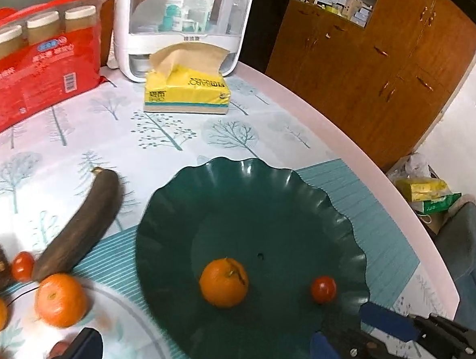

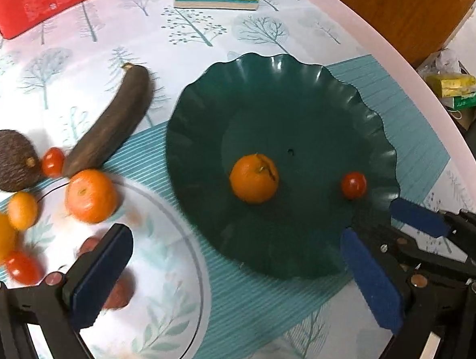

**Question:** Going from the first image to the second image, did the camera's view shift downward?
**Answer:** yes

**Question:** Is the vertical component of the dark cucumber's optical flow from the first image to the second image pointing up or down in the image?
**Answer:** up

